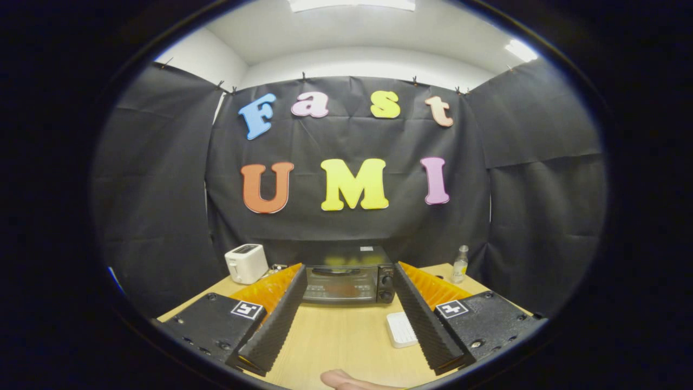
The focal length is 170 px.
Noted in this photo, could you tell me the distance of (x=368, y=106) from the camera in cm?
95.8

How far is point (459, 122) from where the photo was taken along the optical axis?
37.38 inches

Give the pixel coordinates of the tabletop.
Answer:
[335,346]

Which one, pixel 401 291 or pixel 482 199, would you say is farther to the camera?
pixel 482 199

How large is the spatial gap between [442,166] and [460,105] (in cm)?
69.3

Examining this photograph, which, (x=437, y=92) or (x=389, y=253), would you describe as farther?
(x=437, y=92)

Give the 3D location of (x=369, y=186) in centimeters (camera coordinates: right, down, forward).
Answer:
(9.6, -6.9, 91.9)

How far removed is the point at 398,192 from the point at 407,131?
445 millimetres

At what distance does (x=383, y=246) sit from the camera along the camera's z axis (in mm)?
878

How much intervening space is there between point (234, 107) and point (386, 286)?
1.42 metres

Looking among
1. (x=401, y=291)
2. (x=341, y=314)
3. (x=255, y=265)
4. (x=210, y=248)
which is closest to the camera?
(x=401, y=291)

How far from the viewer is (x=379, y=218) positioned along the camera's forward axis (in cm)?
89.6

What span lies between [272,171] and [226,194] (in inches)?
12.55

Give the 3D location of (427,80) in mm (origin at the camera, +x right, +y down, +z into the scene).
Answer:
(634, -1111, 1003)

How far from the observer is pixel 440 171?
3.026 feet

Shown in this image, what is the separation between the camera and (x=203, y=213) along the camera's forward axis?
0.71 m

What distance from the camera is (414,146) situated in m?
0.94

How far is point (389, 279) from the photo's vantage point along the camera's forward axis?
459 millimetres
